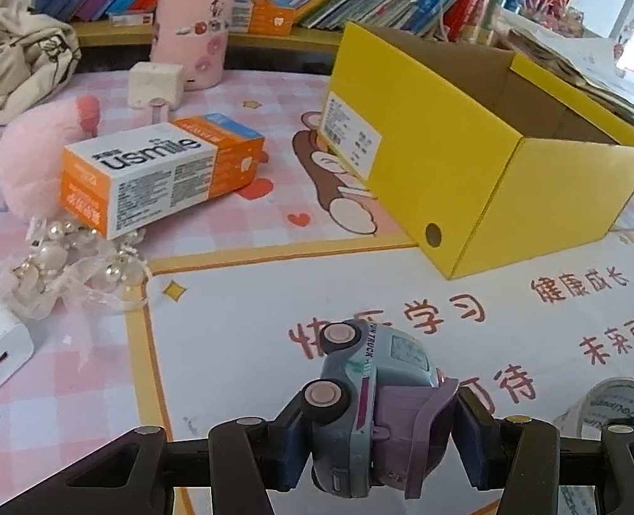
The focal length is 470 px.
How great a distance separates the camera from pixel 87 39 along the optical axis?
0.481 m

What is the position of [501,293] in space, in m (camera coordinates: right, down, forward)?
(0.137, 0.026, 0.329)

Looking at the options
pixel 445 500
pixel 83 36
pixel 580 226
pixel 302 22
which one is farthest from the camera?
pixel 302 22

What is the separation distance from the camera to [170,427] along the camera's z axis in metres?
0.206

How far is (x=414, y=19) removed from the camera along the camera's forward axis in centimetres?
67.7

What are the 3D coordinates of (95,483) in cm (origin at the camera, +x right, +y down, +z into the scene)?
(-4.6, 4.3, 7.8)

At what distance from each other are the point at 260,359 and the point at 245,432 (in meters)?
0.150

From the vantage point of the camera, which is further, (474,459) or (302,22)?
(302,22)

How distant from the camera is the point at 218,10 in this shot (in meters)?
0.438

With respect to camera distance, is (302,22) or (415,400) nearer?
(415,400)

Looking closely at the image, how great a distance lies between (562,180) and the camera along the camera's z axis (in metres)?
0.302

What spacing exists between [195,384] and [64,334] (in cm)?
8.2

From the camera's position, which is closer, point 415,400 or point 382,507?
point 415,400

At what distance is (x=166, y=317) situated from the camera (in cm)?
25.5

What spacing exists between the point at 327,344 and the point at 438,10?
0.710 meters

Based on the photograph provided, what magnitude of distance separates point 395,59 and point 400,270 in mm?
164

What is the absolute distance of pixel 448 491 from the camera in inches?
8.05

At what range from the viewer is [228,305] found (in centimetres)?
27.0

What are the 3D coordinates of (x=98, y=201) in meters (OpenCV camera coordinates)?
(-0.125, -0.033, 0.245)

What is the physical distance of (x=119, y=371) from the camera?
0.731 ft

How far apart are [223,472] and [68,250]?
0.223m

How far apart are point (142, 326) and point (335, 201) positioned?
0.620 feet

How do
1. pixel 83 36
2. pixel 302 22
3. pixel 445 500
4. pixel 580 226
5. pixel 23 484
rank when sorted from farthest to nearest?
pixel 302 22, pixel 83 36, pixel 580 226, pixel 445 500, pixel 23 484
